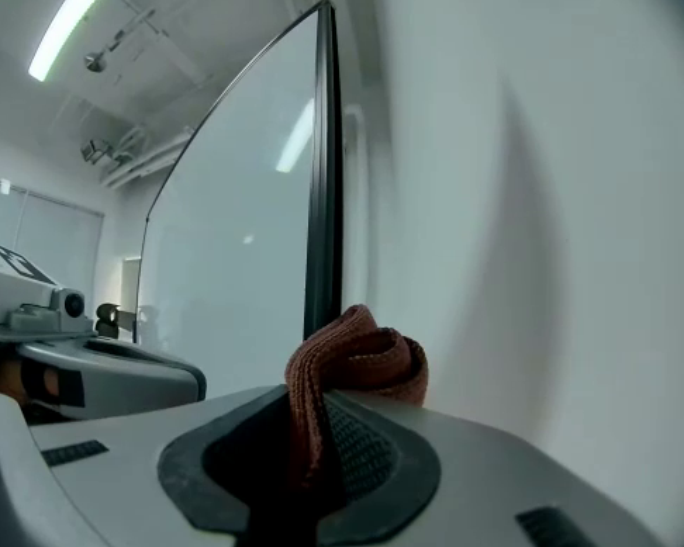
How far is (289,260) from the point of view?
15.6 cm

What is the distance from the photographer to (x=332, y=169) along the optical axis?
142mm

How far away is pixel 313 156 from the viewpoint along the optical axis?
0.499 ft

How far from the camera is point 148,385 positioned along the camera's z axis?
0.212 feet

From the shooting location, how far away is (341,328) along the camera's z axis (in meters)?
0.111

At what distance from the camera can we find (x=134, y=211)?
6.990ft

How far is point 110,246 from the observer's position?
2017 mm

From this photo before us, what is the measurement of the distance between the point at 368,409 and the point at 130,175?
3.503 metres

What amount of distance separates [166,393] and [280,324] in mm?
92

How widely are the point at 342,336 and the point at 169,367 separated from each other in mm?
91

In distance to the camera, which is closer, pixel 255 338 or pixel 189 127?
pixel 255 338

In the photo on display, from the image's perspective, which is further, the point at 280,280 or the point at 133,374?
the point at 280,280

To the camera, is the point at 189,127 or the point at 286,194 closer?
the point at 286,194

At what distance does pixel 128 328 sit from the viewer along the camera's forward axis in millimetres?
1764

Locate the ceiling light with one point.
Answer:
(68,21)

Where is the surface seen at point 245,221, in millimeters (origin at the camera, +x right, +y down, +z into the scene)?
(-100, -57, 206)

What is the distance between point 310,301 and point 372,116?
225.1 centimetres

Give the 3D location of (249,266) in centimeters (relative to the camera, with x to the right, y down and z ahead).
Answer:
(-8.8, -0.7, 19.2)
